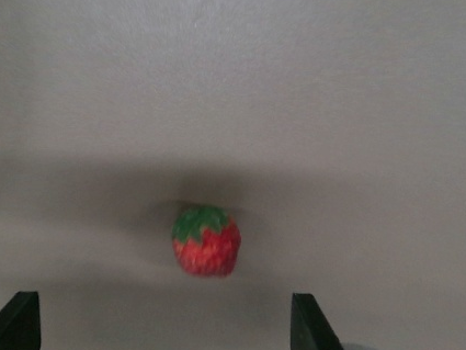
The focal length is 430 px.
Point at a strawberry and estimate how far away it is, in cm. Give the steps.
Pixel: (206, 241)
Opposite edges: (206, 205), (206, 277)
Size in the image = 277 − 205 = 72 px
True size ≈ 3.2 cm
Depth = focal length × true size ÷ size in the image = 430 × 3.2 ÷ 72 = 19.1 cm
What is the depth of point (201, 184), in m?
0.21
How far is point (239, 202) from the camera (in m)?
0.21
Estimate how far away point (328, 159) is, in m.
0.21
